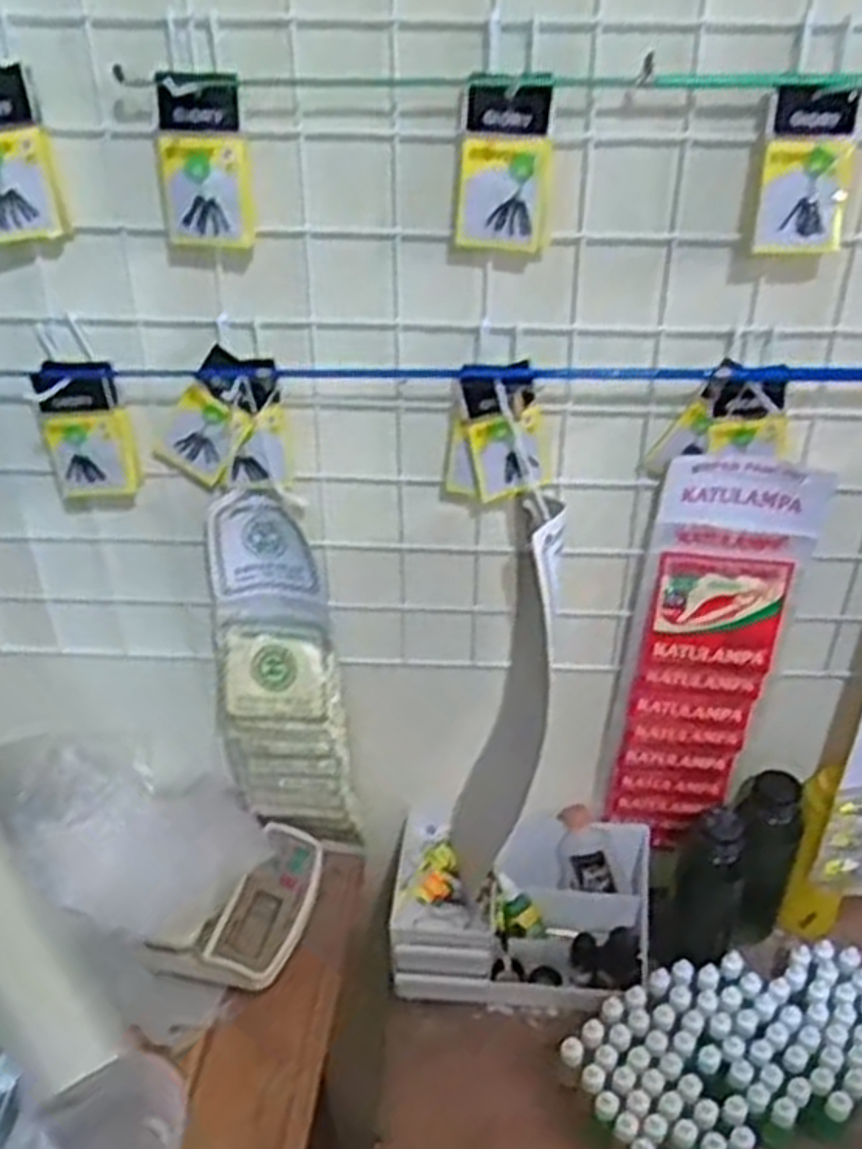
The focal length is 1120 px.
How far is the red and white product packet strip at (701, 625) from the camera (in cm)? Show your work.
Edge pixels: (759, 455), (636, 822)
True size ~ 31.1 cm
Apparent size = sqrt((759 - 636)**2 + (822 - 455)**2) = 387 px
Depth = focal length * true size / apparent size = 1120 * 31.1 / 387 = 90.0 cm
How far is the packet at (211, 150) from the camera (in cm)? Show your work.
Edge pixels: (194, 72), (213, 248)
True size ~ 10.7 cm
Apparent size = sqrt((213 - 194)**2 + (248 - 72)**2) = 177 px
Depth = focal length * true size / apparent size = 1120 * 10.7 / 177 = 67.7 cm
